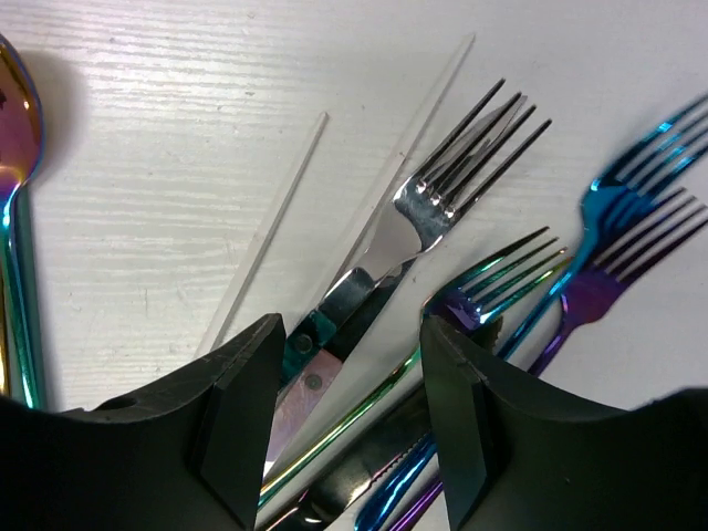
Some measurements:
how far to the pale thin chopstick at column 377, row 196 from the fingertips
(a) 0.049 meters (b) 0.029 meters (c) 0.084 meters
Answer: a
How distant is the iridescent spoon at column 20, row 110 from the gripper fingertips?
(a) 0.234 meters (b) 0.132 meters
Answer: b
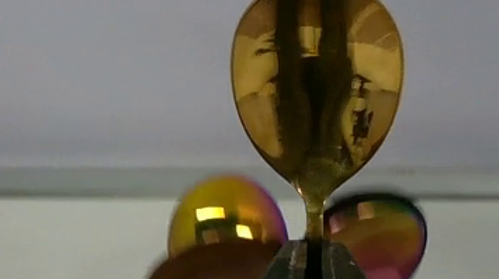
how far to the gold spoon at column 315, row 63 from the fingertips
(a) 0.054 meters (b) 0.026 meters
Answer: a
